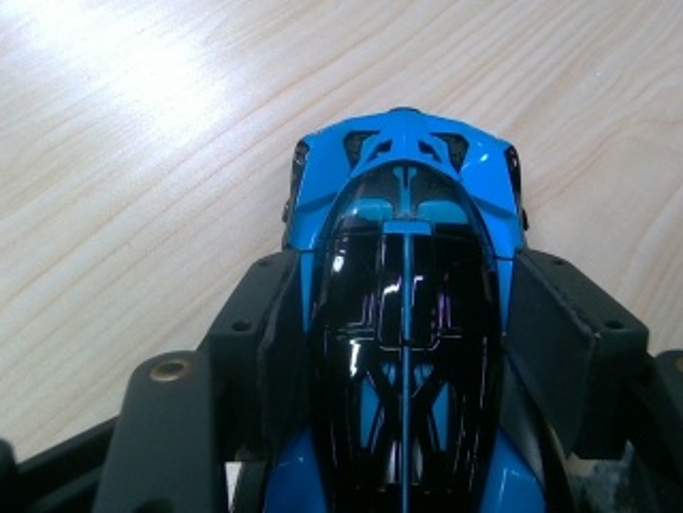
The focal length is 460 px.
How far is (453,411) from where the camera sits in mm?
81

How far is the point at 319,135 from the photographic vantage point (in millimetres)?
137

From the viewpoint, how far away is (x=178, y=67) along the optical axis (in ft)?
0.657

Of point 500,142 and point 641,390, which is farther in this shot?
point 500,142

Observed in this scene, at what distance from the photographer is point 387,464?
0.078 m

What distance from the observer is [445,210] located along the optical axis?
10.8 centimetres

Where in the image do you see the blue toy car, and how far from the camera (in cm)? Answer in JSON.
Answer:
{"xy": [406, 278], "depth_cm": 9.1}

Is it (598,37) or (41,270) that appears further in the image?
(598,37)

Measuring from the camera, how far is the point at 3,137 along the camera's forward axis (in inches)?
7.25

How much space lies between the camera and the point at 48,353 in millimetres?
138

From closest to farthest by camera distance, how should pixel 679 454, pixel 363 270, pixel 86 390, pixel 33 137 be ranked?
pixel 679 454
pixel 363 270
pixel 86 390
pixel 33 137

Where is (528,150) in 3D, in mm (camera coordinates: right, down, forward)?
(68, -39, 166)

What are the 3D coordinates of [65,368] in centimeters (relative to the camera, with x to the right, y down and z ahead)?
(-7.9, 3.2, 13.5)

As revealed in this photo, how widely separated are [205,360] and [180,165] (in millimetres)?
120

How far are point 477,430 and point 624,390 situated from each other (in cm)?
2.6

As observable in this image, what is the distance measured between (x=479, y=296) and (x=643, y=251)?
0.086 metres

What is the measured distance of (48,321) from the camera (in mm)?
143

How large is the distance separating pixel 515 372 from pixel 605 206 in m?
0.093
